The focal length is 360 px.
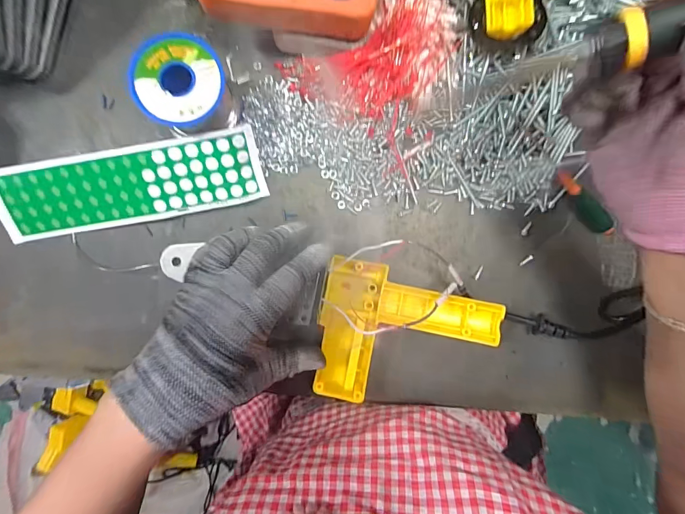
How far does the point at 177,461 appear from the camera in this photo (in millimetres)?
1103

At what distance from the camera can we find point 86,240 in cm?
31.0

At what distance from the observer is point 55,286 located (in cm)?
32.0

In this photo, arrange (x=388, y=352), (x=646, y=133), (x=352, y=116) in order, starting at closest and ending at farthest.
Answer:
1. (x=646, y=133)
2. (x=352, y=116)
3. (x=388, y=352)

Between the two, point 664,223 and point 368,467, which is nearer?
point 664,223

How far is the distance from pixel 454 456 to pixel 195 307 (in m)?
0.21

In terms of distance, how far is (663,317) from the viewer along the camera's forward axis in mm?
236

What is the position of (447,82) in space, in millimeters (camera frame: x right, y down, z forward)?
(92, -154, 303)

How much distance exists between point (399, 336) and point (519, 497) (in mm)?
141

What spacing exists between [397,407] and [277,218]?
0.647 feet

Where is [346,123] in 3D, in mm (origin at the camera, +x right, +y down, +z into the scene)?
(3, -117, 304)

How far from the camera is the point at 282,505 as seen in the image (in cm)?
25.3

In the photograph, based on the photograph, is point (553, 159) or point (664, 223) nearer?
point (664, 223)

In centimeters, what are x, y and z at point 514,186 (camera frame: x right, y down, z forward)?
(15.9, -6.7, 32.5)

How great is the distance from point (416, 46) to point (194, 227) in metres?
0.24

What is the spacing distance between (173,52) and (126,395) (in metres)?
0.23

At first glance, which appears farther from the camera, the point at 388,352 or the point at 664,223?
the point at 388,352

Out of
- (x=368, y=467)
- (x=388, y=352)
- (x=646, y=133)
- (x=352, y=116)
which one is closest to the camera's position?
(x=646, y=133)

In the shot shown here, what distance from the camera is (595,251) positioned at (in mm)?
336

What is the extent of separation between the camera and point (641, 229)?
21.6cm

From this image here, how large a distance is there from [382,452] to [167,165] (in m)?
0.28

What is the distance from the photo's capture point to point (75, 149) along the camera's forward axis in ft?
1.02

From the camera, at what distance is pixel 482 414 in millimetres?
386
